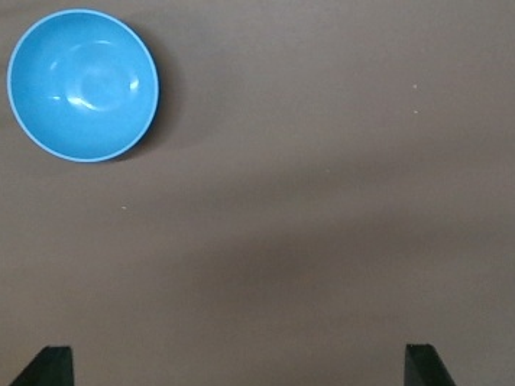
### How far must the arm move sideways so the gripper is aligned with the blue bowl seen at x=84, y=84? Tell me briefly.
17.4 centimetres to the left or so.

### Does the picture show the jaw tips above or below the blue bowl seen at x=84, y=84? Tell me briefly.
In the picture, the jaw tips are below the blue bowl seen at x=84, y=84.

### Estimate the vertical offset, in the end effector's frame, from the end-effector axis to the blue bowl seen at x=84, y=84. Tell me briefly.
Looks like 8.7 centimetres up.

